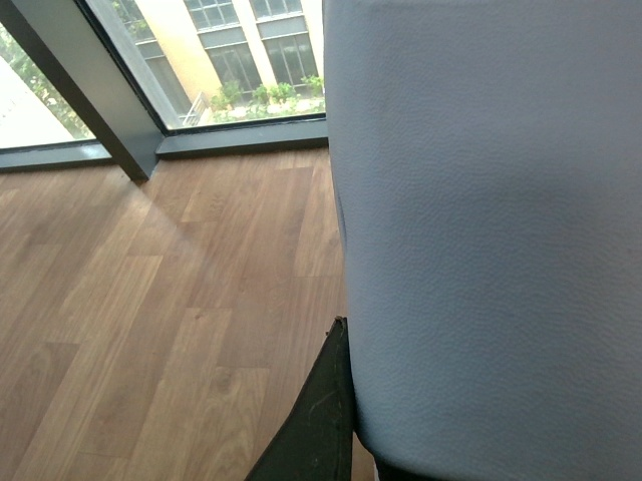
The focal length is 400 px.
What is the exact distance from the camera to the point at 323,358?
79mm

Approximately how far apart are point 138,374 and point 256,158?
596 millimetres

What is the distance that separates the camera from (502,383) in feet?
0.203

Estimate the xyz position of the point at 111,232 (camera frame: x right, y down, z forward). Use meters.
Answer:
(-0.525, -0.033, 1.002)

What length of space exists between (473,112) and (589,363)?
0.138 feet

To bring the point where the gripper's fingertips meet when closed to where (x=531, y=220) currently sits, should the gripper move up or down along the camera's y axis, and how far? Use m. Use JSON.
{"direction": "up", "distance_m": 0.025}

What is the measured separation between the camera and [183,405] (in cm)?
67.5

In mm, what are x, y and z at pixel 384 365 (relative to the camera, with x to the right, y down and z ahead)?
(11, 21, 69)

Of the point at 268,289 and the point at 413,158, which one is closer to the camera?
the point at 413,158

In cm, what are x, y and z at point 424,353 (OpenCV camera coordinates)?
(1.7, 1.7, 6.5)

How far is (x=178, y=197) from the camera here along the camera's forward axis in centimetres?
103.4

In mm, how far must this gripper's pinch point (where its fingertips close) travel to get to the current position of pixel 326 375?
29

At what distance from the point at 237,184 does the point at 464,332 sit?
99.3 centimetres

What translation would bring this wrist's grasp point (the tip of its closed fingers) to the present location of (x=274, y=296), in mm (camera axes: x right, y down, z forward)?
(-98, 75, 672)

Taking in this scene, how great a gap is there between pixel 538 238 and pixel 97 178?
4.300ft

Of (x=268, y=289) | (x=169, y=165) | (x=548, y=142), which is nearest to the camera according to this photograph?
(x=548, y=142)

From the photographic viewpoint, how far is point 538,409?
0.201 ft

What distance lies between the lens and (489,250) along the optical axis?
0.201 ft

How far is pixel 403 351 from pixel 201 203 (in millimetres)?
993

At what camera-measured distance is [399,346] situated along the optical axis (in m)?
0.067

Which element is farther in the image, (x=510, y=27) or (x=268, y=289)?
(x=268, y=289)

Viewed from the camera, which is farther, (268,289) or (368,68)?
(268,289)

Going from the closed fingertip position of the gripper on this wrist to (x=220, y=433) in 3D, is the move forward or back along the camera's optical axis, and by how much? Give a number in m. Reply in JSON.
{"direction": "forward", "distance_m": 0.529}

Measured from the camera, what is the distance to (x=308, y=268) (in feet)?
2.629

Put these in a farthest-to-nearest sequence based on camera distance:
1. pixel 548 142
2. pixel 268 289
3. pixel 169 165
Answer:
pixel 169 165, pixel 268 289, pixel 548 142

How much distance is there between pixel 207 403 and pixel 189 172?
0.650 meters

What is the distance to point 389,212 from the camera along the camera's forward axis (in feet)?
0.216
